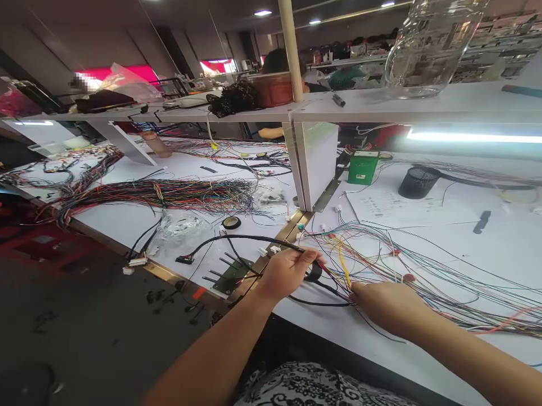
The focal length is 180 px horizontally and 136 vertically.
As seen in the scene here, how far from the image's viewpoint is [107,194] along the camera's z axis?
0.868 meters

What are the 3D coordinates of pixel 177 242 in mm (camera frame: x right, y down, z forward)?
(-232, 134, 487)

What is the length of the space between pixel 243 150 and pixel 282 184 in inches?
20.09

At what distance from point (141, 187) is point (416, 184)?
106.0 cm

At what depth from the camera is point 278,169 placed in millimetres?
794

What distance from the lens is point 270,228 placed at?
0.524 m

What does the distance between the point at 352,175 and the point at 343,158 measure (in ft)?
0.841

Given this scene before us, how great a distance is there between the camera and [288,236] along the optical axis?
0.494 metres

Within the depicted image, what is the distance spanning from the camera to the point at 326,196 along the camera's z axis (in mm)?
620

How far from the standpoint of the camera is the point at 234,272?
1.432 feet

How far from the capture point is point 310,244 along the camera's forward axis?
0.448m

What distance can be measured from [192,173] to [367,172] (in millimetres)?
809

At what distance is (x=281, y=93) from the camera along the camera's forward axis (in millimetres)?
354

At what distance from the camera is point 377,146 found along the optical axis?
0.778 m

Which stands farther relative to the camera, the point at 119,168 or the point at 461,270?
the point at 119,168

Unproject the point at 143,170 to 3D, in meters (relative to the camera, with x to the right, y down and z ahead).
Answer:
(-0.711, -0.246, 1.109)

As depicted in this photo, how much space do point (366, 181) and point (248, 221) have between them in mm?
442

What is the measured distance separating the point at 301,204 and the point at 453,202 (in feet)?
1.469

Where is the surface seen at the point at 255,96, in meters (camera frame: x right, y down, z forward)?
(-0.030, -0.284, 0.360)
